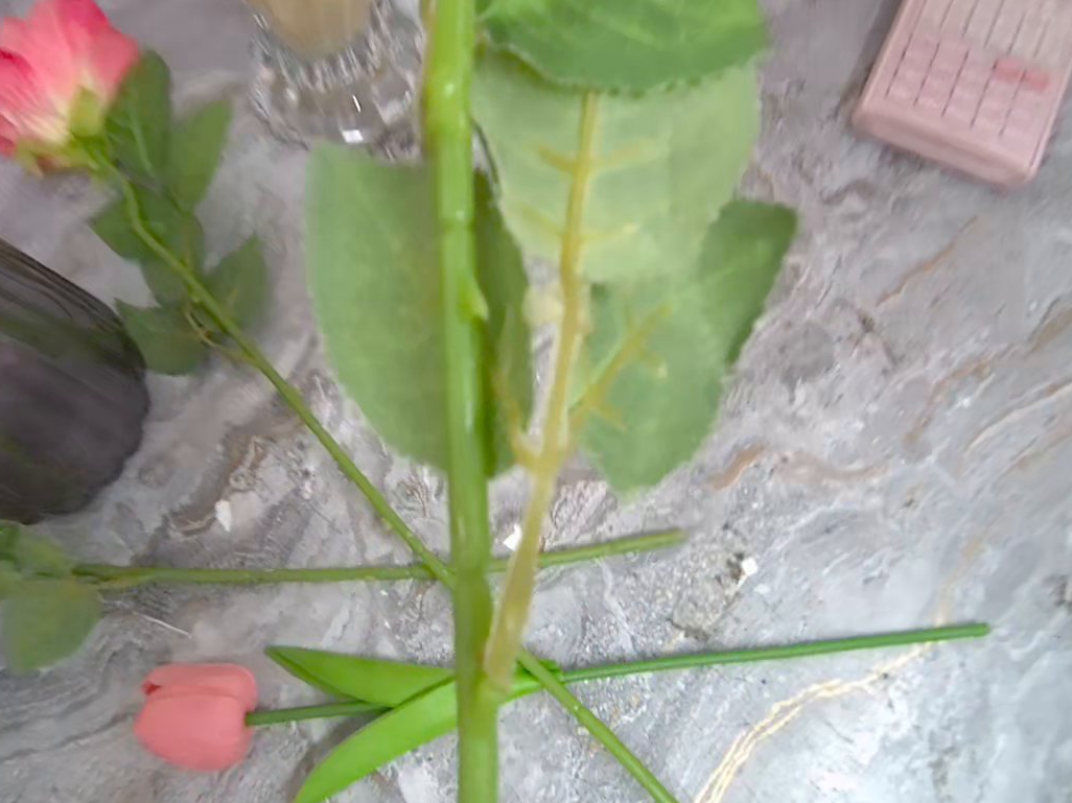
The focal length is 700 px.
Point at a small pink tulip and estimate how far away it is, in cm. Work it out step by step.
Location: (195, 715)
Edges: (141, 708), (247, 721)
Apparent span = sqrt((247 - 141)^2 + (721 - 708)^2) = 107 px
Actual span: about 4.0 cm
Depth = focal length * actual span / apparent span = 700 * 4.0 / 107 = 26.2 cm
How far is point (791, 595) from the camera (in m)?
0.285
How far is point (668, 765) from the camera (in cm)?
27.2
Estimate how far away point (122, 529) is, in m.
0.309
